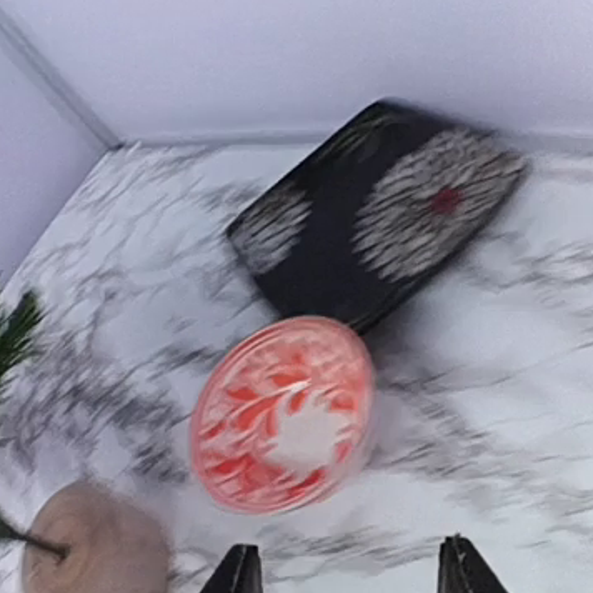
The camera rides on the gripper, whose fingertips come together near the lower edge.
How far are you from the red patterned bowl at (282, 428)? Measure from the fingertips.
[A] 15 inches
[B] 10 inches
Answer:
[B]
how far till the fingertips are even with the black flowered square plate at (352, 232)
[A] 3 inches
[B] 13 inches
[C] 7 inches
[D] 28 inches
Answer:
[B]
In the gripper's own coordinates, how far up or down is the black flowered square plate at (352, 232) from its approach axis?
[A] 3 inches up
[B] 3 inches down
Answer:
[B]
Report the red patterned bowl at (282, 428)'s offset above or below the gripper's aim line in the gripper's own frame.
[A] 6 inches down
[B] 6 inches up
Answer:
[A]
